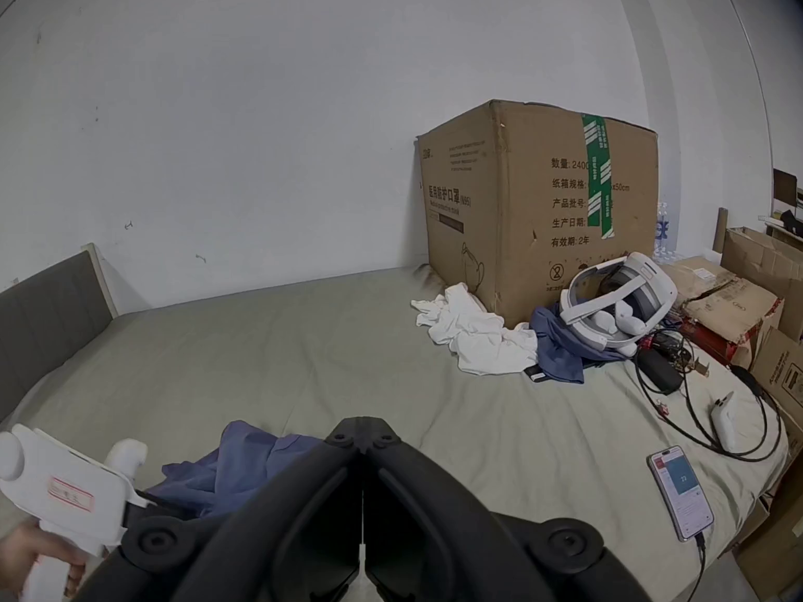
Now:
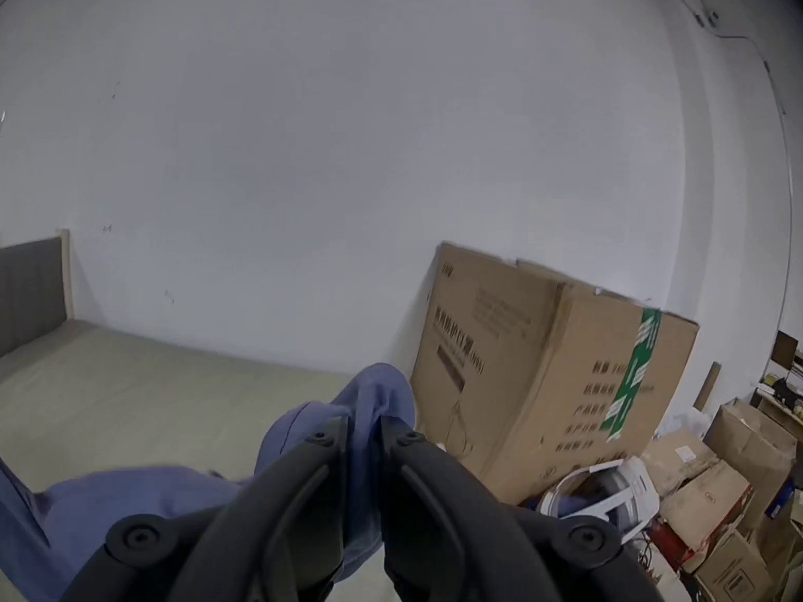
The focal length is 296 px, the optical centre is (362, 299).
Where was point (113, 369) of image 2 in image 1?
[167, 328]
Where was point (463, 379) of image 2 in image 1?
[461, 222]
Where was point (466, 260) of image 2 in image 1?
[434, 137]
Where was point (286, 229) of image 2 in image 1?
[282, 165]
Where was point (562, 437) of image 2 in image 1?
[553, 231]
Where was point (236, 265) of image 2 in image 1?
[250, 208]
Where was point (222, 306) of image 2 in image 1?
[247, 248]
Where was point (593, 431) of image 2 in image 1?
[582, 226]
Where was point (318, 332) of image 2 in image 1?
[335, 242]
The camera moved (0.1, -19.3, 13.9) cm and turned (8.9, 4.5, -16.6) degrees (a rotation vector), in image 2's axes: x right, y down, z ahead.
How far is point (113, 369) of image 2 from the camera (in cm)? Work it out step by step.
Match in image 1: (167, 328)
Lens distortion: too large to triangulate
Depth by eye ~ 69.6 cm
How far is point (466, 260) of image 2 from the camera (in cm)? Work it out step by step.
Match in image 1: (434, 137)
Lens distortion: too large to triangulate
Depth by eye ~ 73.0 cm
